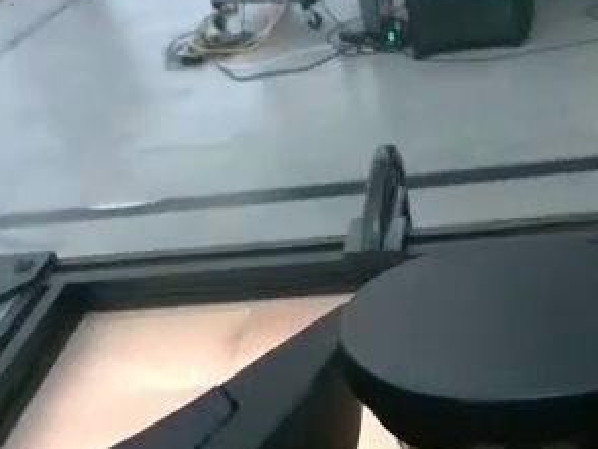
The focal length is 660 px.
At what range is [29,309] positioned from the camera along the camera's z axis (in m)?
0.320

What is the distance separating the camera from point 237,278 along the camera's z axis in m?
0.315

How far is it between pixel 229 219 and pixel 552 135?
1.041 meters

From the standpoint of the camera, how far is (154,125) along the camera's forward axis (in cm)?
280.0

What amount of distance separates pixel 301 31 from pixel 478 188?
1754mm

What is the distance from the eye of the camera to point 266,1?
352.8 cm

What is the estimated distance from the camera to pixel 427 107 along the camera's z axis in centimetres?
235.6

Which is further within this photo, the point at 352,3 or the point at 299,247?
the point at 352,3

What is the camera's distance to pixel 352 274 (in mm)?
296

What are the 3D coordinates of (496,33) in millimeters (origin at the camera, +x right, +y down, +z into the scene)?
(824, -803, 2659)

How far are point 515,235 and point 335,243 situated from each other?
0.080 m

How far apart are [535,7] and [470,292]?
123.69 inches

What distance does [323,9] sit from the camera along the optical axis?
340.3 cm

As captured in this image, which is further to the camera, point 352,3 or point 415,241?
point 352,3

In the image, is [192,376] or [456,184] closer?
[192,376]

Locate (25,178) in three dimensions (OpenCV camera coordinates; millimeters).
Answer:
(-973, -170, 2676)

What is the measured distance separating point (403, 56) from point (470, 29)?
306mm

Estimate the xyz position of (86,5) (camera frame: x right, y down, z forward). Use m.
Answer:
(-1.262, -1.347, 4.382)

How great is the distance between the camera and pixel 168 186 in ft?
7.724

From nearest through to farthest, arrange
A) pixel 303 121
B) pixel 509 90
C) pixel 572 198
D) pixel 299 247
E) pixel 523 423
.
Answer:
pixel 523 423 → pixel 299 247 → pixel 572 198 → pixel 509 90 → pixel 303 121

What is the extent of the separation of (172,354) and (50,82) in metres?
3.453

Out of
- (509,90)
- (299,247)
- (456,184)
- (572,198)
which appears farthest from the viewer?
(509,90)

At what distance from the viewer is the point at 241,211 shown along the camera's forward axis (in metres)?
2.147
